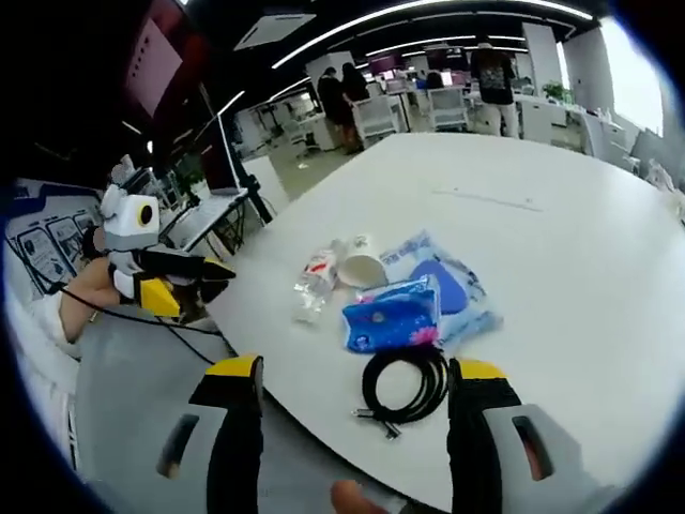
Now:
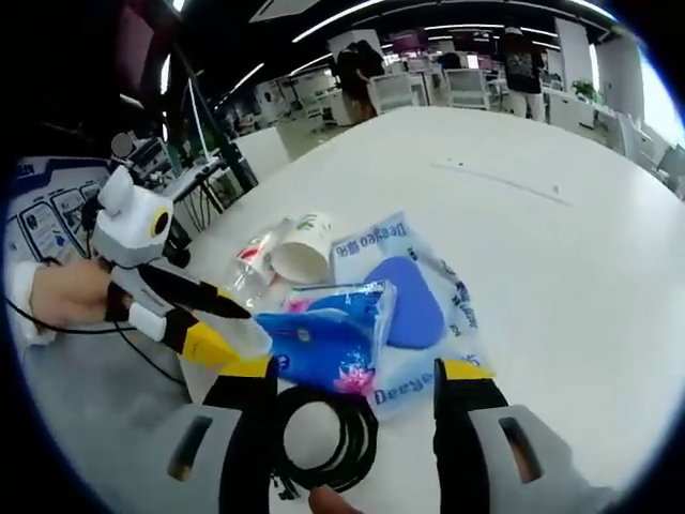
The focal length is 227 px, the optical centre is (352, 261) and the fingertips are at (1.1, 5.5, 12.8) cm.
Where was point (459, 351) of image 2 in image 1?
[479, 310]
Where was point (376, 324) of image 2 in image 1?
[434, 296]
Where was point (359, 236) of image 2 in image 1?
[397, 249]
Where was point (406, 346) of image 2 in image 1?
[447, 312]
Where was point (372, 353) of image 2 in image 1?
[433, 316]
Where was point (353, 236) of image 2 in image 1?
[393, 250]
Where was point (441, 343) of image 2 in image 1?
[466, 308]
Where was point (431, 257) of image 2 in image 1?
[450, 259]
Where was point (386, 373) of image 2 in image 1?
[441, 328]
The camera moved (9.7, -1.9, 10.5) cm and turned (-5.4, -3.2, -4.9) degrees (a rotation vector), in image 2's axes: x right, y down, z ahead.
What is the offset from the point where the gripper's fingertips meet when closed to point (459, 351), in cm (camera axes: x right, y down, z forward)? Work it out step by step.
Same point in image 1: (479, 310)
Lens distortion: noticeable, but triangulation still works here
Without the rotation = (479, 310) rotated by (5.4, 3.2, 4.9) degrees = (490, 301)
Shift in y = 301 - 351 = -50 px
Pixels from centre = 301 - 261 = 40 px
Depth = (focal length · move down - pixels from centre · move ahead) / shift = (227 · (-1.9) - 40 · 10.5) / (-50) = (-431.3 - 420) / (-50) = -851.3 / (-50) = 17.0 cm
Right of the camera ≈ 9.3 cm
Down from the camera ≈ 7.8 cm
From the fingertips = (right, down, depth) - fingertips = (9.3, 7.8, 17.0) - (1.1, 5.5, 12.8) = (8.2, 2.3, 4.2) cm
Would closing now pinch that exact spot? no
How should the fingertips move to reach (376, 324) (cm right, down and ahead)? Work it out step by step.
Same point in image 1: (434, 296)
Lens distortion: too large to triangulate
Depth ≈ 16.3 cm
Right of the camera ≈ 1.8 cm
Down from the camera ≈ 4.7 cm
From the fingertips = (right, down, depth) - fingertips = (1.8, 4.7, 16.3) - (1.1, 5.5, 12.8) = (0.7, -0.8, 3.5) cm
Would closing now pinch that exact spot? no
